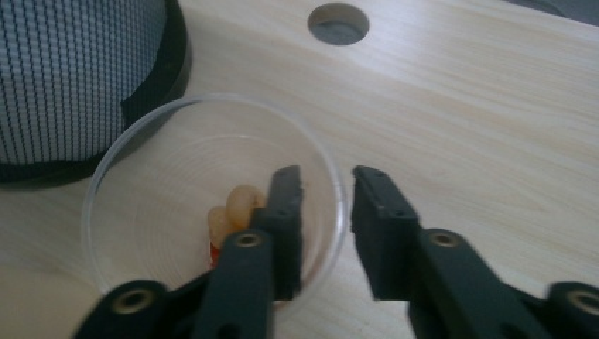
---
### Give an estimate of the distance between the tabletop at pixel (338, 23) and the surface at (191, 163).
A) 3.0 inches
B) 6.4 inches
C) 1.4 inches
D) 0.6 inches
B

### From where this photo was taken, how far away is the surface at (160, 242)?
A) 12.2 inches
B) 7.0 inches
B

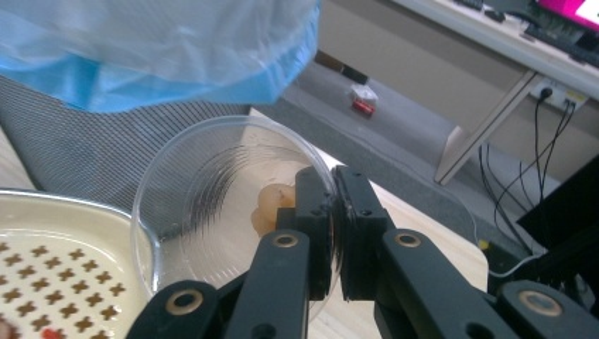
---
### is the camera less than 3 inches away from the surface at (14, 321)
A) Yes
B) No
B

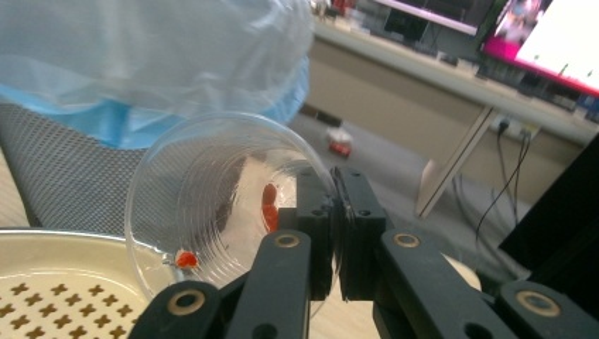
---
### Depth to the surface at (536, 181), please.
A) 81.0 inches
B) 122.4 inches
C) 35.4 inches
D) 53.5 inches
D

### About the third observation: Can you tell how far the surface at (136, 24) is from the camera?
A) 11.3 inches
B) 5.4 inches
B

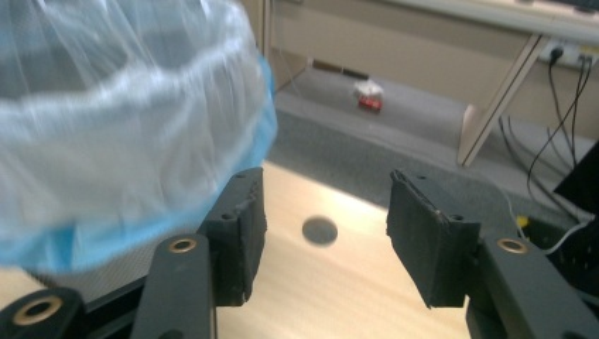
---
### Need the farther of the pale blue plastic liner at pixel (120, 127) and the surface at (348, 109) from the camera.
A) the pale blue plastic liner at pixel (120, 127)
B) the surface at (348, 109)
B

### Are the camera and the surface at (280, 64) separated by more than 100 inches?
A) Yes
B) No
B

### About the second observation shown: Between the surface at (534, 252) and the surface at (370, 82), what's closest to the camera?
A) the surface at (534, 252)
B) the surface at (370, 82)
A

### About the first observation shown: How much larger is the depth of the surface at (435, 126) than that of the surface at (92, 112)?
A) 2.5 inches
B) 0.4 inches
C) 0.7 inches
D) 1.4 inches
D

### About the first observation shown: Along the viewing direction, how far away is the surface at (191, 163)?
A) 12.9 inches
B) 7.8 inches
B

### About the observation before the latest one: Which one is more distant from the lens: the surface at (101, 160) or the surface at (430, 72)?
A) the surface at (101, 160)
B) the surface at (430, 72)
B

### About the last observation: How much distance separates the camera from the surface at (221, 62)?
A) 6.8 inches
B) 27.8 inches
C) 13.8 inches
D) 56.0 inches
A

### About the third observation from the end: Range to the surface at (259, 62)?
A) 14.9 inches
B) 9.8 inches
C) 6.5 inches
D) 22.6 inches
C

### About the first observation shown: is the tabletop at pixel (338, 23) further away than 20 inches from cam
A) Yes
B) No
B

